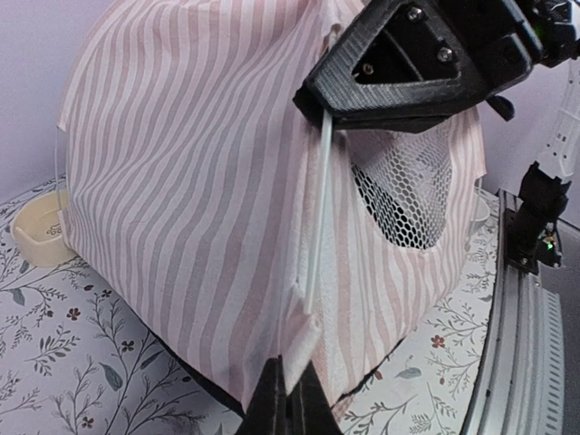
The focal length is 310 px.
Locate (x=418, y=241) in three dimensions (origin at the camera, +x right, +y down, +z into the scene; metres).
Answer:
(0.097, 0.021, 0.216)

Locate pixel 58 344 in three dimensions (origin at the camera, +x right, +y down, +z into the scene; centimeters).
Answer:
(-23.0, 13.2, 23.2)

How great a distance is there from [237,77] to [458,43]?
0.124 meters

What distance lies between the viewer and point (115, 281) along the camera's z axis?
0.203m

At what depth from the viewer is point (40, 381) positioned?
7.70 inches

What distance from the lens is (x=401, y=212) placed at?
20.7 centimetres

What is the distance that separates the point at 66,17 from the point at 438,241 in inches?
25.76

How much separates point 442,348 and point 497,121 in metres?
0.565

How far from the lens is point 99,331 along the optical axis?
0.843 ft

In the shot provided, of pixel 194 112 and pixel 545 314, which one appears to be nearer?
pixel 194 112

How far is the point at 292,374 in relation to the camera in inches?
3.08

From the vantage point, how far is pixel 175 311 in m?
0.152

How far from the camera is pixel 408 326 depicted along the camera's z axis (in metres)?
0.183

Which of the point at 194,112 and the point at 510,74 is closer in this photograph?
the point at 510,74

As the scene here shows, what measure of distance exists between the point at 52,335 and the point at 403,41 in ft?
1.231

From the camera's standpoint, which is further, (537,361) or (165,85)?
(537,361)

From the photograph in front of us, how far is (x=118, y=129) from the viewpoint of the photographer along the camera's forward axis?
0.722 feet
